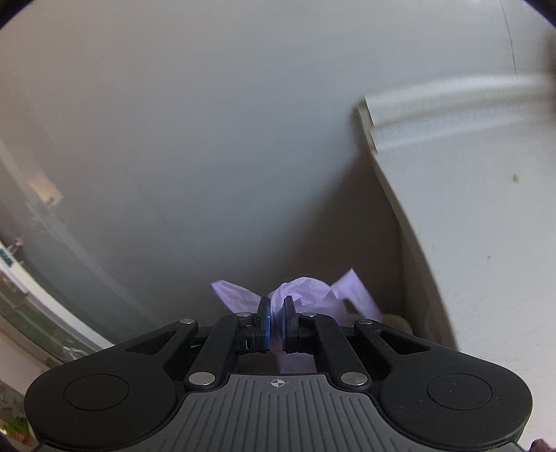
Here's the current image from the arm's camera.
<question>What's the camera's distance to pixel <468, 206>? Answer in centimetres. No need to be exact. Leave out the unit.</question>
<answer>18</answer>
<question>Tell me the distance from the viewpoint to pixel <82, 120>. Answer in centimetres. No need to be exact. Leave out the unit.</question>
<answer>29</answer>
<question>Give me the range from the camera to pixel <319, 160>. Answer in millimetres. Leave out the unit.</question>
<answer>342</answer>
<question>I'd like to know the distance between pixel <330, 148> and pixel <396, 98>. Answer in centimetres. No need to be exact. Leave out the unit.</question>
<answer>11</answer>
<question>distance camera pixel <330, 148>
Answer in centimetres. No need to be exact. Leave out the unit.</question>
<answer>33</answer>
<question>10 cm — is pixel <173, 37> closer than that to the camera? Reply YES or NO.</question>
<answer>NO.</answer>
